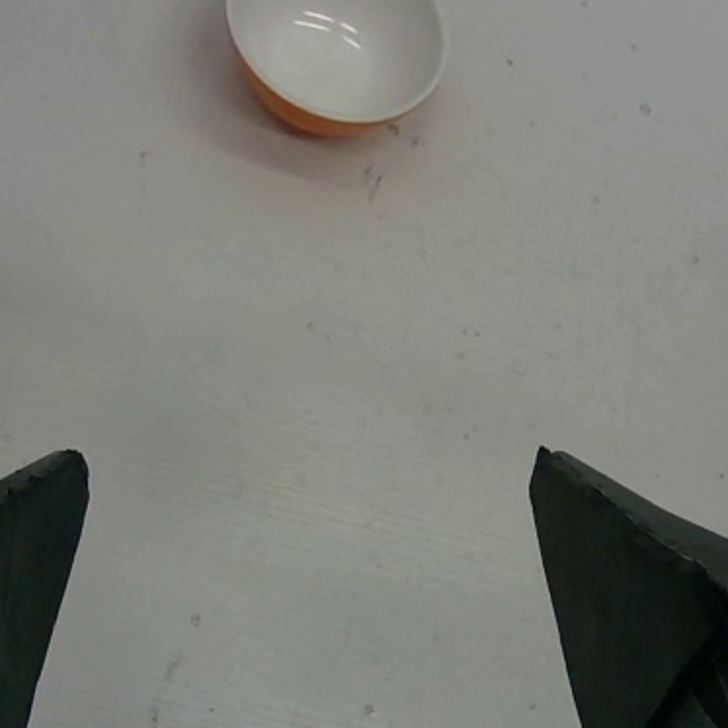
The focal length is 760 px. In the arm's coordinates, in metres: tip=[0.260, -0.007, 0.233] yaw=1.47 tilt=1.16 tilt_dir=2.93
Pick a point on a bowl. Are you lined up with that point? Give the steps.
Bowl: pixel (334, 20)
Spot straight below the gripper: (196, 569)
Gap right in the picture ~ 0.058 m
Gap up in the picture ~ 0.308 m
Picture right, in the arm's axes = (cos(yaw), sin(yaw)) = (cos(1.47), sin(1.47)) = (0.101, 0.995)
Picture up, in the arm's axes = (-sin(yaw), cos(yaw)) = (-0.995, 0.101)
Move = gap right * picture right + gap up * picture up = 0.058 * (0.101, 0.995) + 0.308 * (-0.995, 0.101) = (-0.301, 0.089) m
Goal = tip + move = (0.260, -0.007) + (-0.301, 0.089) = (-0.041, 0.082) m
Length of the move = sqrt((-0.301)**2 + 0.089**2) = 0.314 m
Lined up (within 0.02 m)? 0.314 >= 0.02, so no
